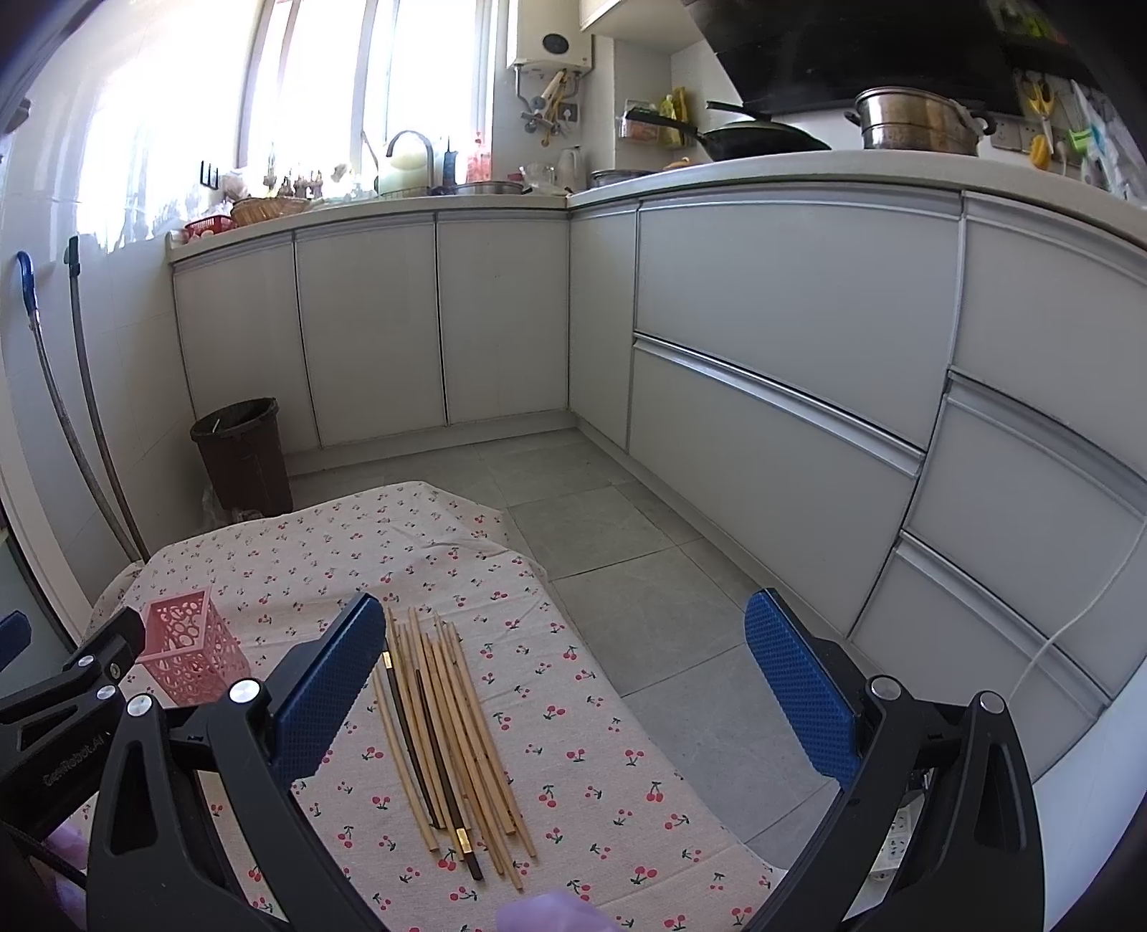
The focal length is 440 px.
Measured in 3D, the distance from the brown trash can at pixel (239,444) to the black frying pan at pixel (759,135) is 138.9 cm.
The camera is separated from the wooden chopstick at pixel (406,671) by 34.7 cm.
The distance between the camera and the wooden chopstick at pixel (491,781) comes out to 25.9 cm.
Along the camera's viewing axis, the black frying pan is 69.8 cm out.
